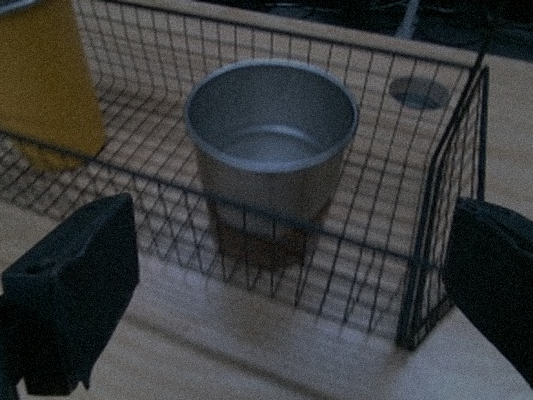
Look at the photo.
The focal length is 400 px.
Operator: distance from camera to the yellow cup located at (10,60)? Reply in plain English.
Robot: The yellow cup located at (10,60) sits 20.1 cm from the camera.
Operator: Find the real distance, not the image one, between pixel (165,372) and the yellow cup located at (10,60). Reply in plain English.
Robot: The straight-line distance between pixel (165,372) and the yellow cup located at (10,60) is 17.7 cm.
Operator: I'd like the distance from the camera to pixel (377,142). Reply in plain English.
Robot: From the lens, pixel (377,142) is about 29.2 cm away.
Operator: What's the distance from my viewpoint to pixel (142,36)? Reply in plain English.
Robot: In this image, the depth of pixel (142,36) is roughly 39.0 cm.
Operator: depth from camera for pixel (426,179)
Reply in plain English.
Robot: The distance between the camera and pixel (426,179) comes out to 26.9 cm.
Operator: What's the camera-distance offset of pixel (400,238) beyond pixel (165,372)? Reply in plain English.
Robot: Pixel (400,238) is farther from the camera than pixel (165,372) by 4.9 cm.
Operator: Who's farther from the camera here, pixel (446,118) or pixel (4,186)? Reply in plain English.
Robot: Comparing pixel (4,186) and pixel (446,118), the more distant object is pixel (446,118).
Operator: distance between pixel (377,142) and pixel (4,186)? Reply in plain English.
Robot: The distance separating pixel (377,142) and pixel (4,186) is roughly 26.4 cm.
